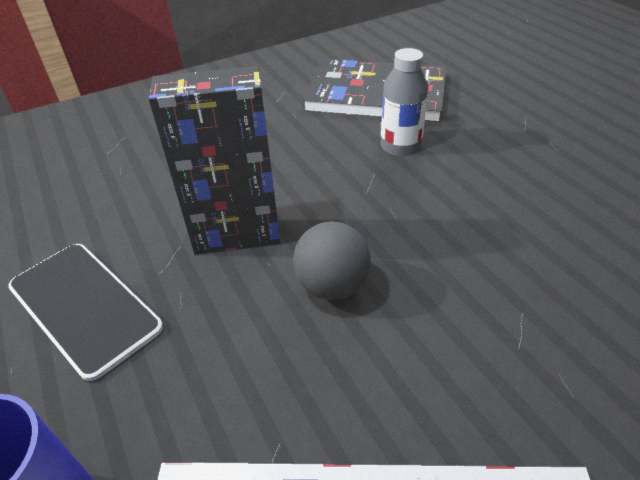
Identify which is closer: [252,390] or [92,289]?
[252,390]

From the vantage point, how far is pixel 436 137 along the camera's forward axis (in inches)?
25.72

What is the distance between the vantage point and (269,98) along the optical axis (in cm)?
73.8

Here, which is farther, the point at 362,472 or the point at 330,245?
the point at 330,245

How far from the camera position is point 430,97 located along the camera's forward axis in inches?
27.24

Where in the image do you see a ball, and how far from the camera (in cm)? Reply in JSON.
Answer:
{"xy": [332, 260], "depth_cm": 42.5}

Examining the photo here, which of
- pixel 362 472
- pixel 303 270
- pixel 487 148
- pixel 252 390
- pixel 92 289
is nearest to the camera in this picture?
pixel 362 472

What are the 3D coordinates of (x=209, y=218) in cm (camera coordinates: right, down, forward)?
(-10.4, -2.0, 48.9)

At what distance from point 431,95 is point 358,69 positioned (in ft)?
0.41

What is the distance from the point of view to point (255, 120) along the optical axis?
0.42 metres

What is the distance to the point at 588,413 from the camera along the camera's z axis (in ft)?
1.27

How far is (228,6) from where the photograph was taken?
112.10 inches

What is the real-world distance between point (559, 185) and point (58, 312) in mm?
528

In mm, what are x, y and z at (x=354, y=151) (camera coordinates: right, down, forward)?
(42, -109, 638)

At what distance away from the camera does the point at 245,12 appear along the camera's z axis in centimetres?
277.7

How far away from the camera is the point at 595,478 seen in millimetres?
353

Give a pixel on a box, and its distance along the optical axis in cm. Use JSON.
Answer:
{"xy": [218, 156], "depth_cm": 44.3}

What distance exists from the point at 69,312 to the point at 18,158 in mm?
298

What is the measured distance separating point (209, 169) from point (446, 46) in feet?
1.81
